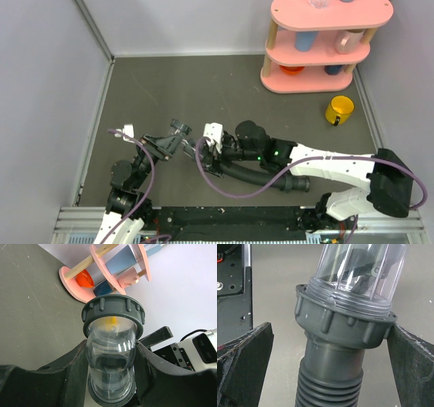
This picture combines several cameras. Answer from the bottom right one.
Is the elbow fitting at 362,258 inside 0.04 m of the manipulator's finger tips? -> no
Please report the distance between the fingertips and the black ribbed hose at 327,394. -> 0.044 m
